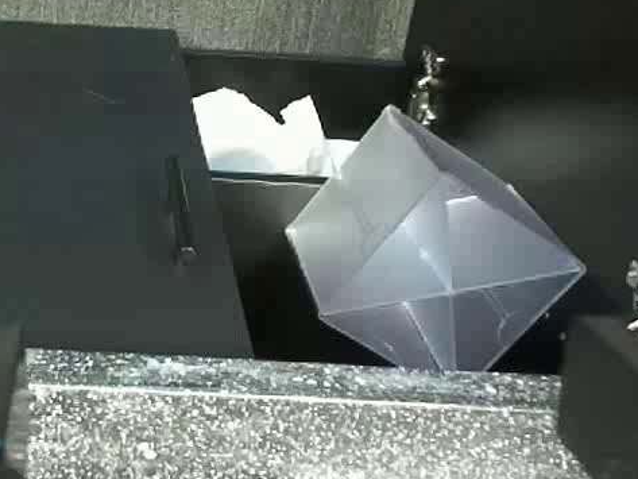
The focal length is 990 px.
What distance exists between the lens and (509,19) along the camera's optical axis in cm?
105.2

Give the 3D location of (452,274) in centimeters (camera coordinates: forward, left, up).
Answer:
(85.5, -10.7, -2.9)

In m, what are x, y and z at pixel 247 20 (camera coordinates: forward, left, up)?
(1.353, 0.099, 0.296)

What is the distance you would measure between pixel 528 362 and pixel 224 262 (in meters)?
0.313

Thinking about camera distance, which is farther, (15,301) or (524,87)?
(524,87)

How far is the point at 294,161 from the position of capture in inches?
47.78

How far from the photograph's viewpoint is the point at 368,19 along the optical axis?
1379 mm

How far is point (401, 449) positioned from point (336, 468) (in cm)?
3.9

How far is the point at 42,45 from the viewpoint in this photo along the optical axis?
119.6 cm

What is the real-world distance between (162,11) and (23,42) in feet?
0.688

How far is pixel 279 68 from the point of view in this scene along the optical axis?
1321mm

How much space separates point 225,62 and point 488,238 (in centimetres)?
58.0

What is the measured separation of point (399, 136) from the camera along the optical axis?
907 millimetres

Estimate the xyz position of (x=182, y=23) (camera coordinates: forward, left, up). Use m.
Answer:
(1.339, 0.185, 0.293)

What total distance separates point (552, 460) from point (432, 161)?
31.3cm

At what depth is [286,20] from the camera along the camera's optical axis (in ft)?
4.468

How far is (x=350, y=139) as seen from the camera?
4.536 feet

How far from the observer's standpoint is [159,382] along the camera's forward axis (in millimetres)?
567

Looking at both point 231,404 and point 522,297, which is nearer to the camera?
point 231,404

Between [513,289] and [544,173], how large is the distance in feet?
0.455
